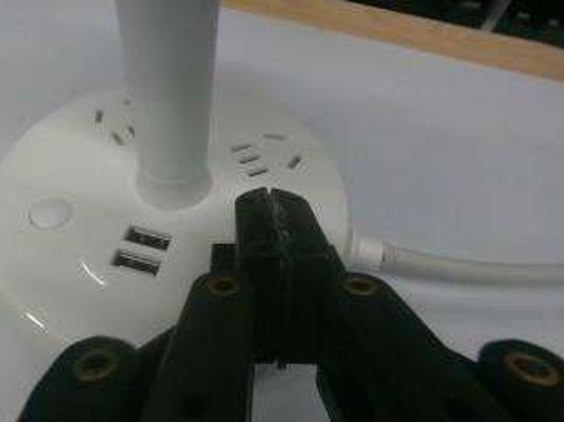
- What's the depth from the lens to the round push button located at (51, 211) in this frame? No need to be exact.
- 0.12 metres
